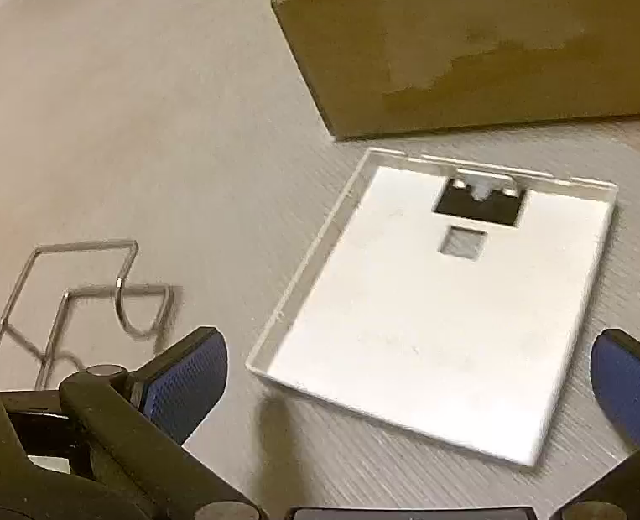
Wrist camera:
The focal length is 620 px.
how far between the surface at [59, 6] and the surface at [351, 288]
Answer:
39.7 centimetres.
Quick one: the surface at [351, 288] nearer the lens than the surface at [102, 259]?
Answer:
Yes.
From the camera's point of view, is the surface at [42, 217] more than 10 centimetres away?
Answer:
Yes.
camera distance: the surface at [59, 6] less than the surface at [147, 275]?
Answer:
No.
